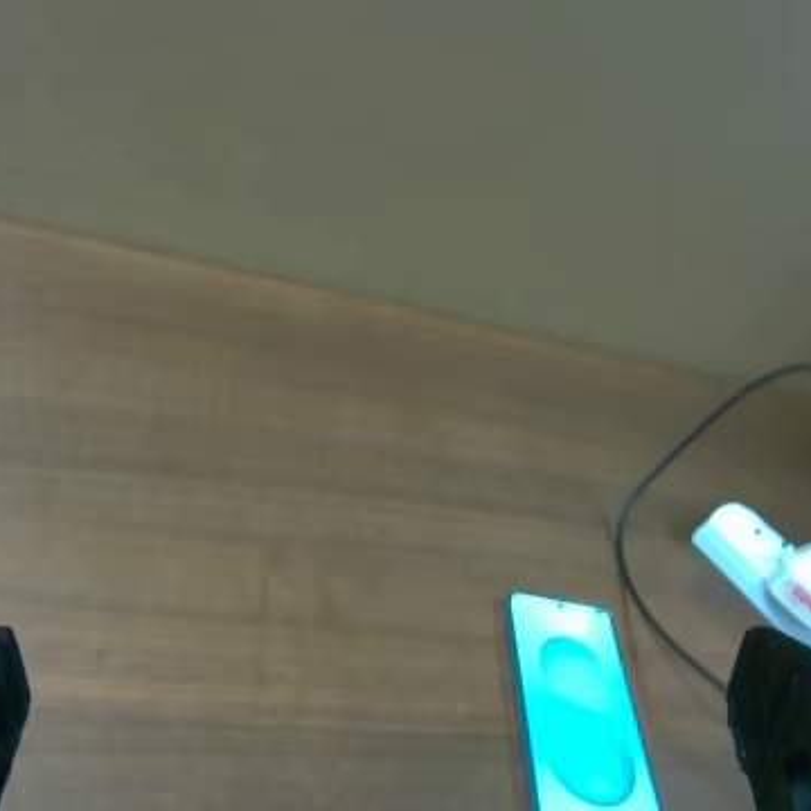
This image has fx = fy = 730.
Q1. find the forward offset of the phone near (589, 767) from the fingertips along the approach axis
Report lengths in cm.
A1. 18.2 centimetres

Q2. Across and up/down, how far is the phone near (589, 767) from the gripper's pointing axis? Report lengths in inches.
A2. Right 4.1 inches, down 10.1 inches

